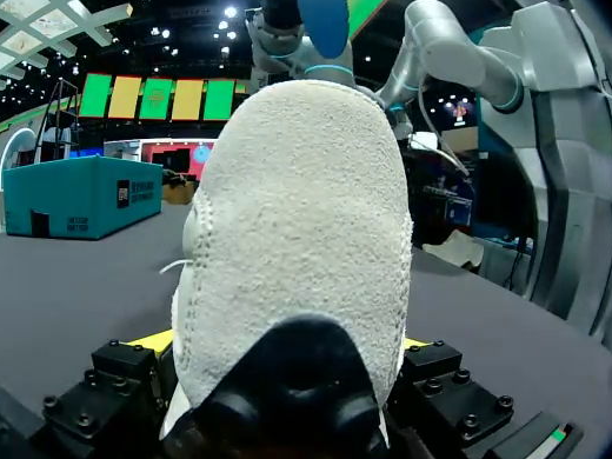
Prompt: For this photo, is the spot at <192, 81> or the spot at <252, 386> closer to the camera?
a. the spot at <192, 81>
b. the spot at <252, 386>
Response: b. the spot at <252, 386>

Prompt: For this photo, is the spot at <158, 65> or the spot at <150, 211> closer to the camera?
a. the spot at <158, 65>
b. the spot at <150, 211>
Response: b. the spot at <150, 211>

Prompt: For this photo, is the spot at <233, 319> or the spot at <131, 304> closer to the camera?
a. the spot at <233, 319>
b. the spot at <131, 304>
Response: a. the spot at <233, 319>

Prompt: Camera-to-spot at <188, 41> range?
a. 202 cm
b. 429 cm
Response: b. 429 cm

